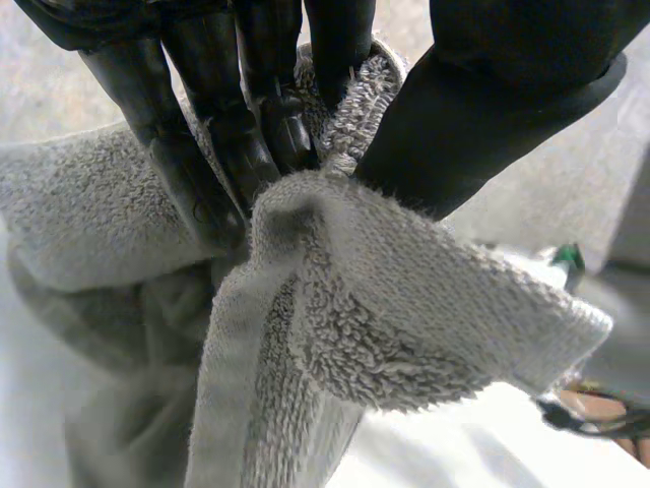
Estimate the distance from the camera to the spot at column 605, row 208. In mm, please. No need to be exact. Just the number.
1251
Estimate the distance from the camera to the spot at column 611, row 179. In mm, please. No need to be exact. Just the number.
1194
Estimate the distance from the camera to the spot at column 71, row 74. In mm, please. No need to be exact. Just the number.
611
